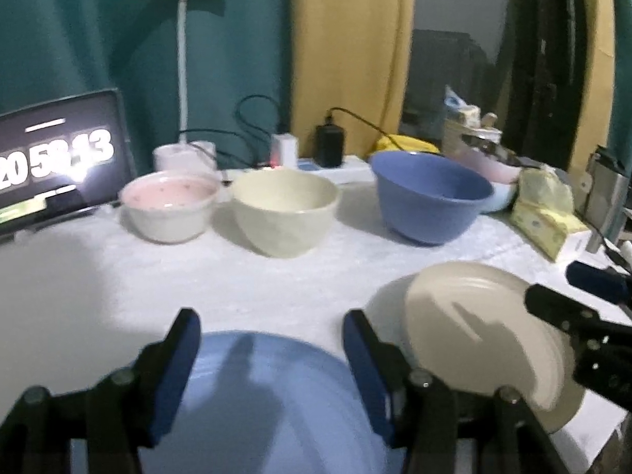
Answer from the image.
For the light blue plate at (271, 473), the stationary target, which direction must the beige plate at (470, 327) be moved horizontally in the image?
Left

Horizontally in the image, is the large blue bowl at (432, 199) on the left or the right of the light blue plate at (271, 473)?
Right

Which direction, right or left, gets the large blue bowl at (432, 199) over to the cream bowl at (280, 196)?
Left

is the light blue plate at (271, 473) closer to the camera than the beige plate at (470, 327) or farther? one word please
Closer

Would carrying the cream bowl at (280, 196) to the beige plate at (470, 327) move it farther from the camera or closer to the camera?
Closer

